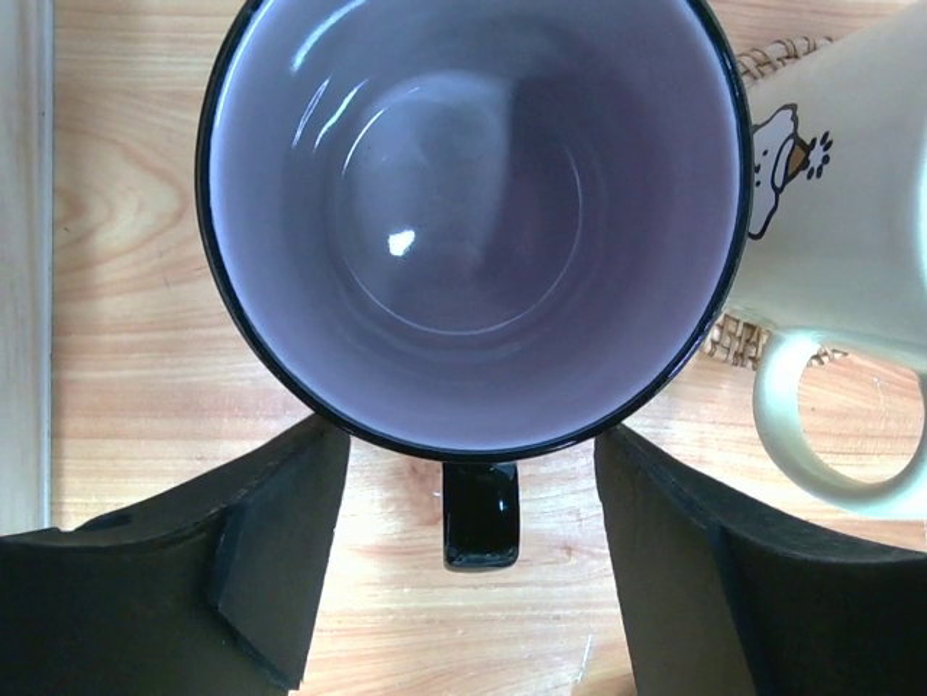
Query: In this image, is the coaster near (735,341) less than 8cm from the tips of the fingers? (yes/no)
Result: no
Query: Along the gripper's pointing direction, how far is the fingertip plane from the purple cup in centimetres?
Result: 5.3
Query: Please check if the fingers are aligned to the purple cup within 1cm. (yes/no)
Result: no
